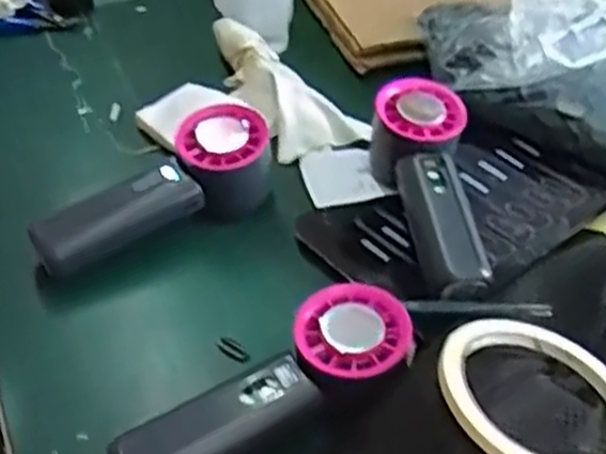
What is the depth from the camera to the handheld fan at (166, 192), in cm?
48.2
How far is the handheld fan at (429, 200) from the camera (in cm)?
49.4
